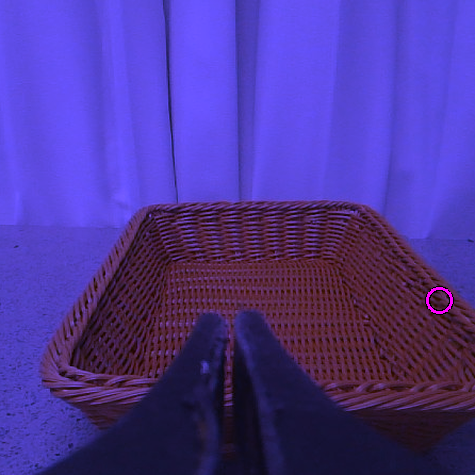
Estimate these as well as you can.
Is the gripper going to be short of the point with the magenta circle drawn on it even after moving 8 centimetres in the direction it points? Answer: yes
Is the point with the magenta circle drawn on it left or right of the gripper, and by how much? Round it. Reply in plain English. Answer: 14 centimetres to the right to line up with the point with the magenta circle drawn on it.
